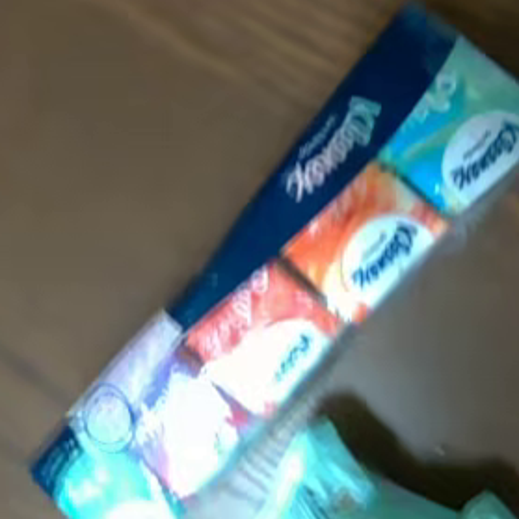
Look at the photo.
In reality, the small teal packet near column 477, row 123 is 4.2 centimetres wide.
